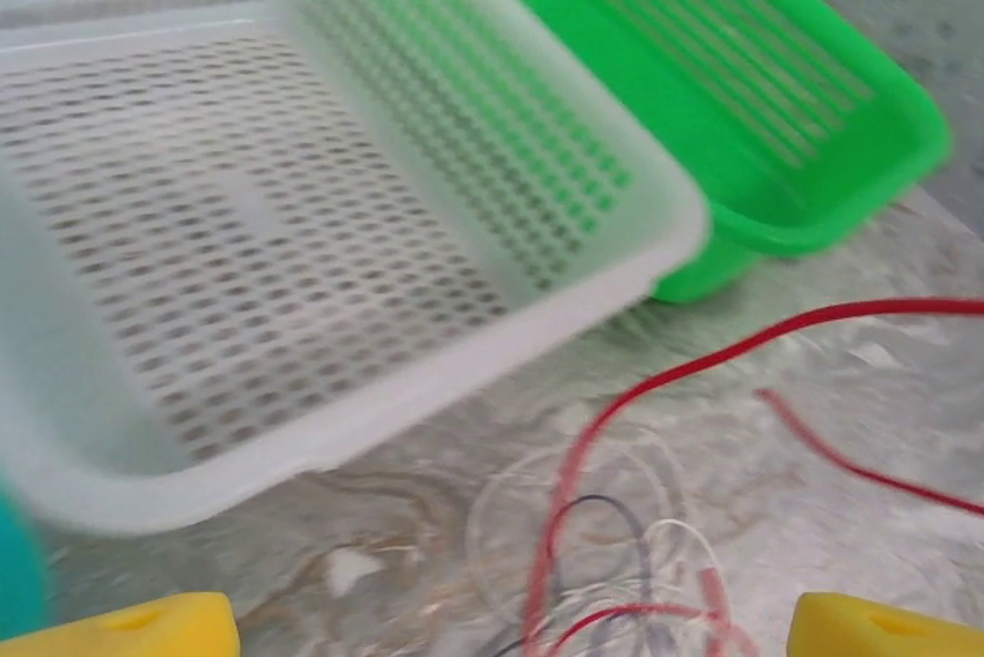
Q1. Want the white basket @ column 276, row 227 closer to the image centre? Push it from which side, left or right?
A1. left

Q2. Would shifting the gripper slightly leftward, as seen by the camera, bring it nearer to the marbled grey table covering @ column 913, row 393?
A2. no

